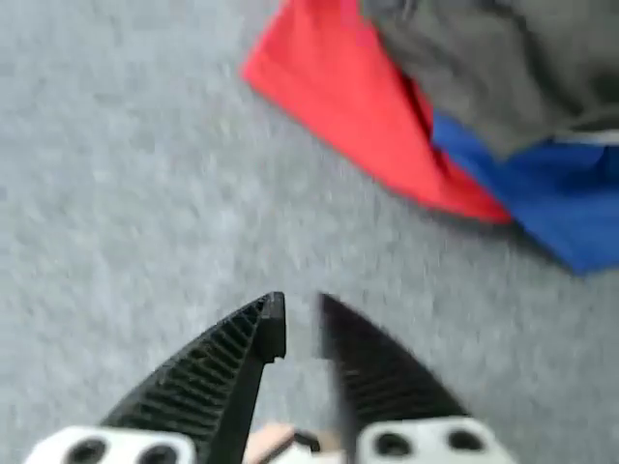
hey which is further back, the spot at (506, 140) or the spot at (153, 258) the spot at (153, 258)
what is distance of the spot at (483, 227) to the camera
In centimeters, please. 22.3 cm
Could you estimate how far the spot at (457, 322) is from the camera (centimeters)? 22.8 cm
